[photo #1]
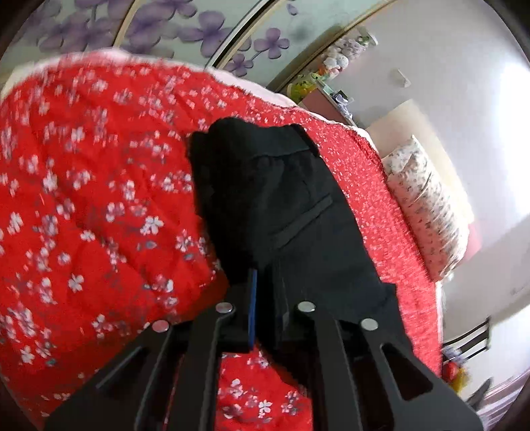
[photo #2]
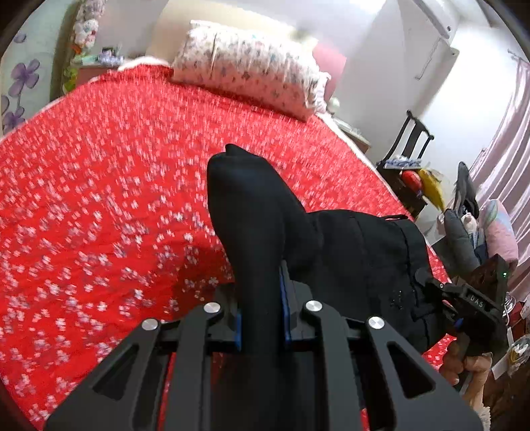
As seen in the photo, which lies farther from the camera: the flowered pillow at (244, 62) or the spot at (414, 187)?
The spot at (414, 187).
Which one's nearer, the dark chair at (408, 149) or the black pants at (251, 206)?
The black pants.
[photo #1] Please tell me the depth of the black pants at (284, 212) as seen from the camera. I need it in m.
0.15 m.
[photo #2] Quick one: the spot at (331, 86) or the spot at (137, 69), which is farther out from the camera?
The spot at (331, 86).
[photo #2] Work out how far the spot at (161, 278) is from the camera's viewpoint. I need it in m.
0.18 m.
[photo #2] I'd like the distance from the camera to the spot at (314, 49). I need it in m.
1.15 m.
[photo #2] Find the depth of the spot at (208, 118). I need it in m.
0.52 m.
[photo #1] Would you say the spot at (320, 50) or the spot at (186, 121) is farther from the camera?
The spot at (320, 50).
